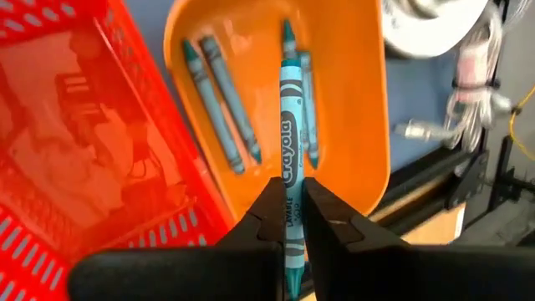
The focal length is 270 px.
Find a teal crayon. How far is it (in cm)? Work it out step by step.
Pixel: (199, 75)
Edges: (185, 40), (238, 173)
Size in the image = sqrt((238 - 185)**2 + (173 - 40)**2) = 143 px
Physical size ~ 9.1 cm
Depth = focal length * physical size / size in the image = 270 * 9.1 / 143 = 17.2 cm
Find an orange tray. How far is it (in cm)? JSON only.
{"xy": [337, 28], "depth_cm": 15.6}
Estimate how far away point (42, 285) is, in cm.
14.8
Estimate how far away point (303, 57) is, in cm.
18.0
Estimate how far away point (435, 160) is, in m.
0.28
